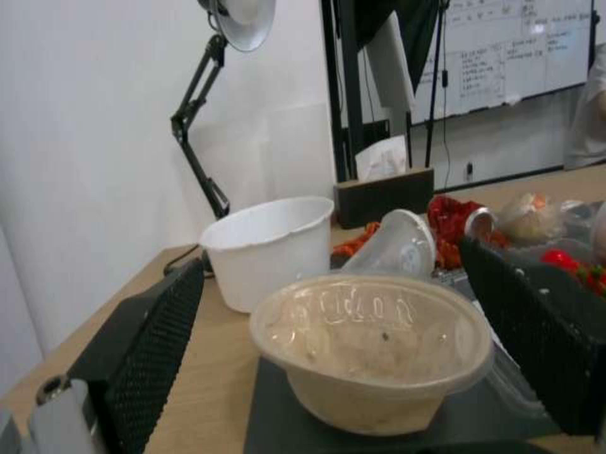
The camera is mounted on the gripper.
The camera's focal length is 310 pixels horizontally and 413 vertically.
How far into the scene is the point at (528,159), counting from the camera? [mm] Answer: About 2867 millimetres
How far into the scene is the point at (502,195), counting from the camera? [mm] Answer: About 730 millimetres
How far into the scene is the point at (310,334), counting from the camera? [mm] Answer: About 324 millimetres
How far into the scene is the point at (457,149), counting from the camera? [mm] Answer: About 2847 millimetres
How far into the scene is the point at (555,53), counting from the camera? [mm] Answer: About 2421 millimetres
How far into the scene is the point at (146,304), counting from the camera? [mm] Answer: About 88 millimetres
